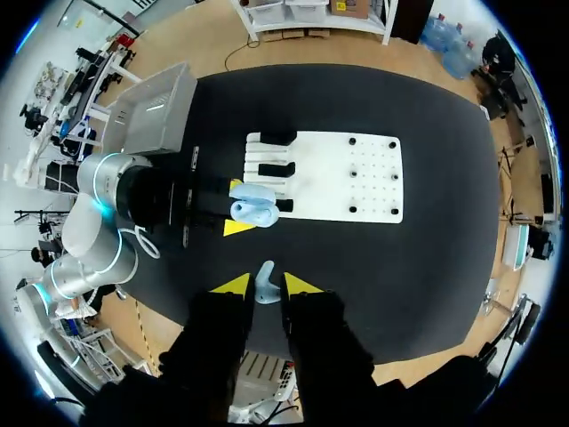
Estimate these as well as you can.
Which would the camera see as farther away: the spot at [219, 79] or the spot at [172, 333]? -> the spot at [172, 333]
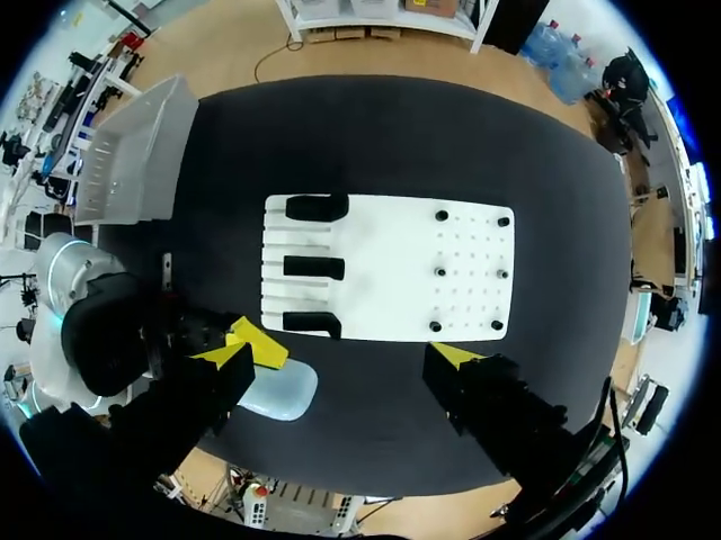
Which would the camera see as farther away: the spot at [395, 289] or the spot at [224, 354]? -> the spot at [395, 289]
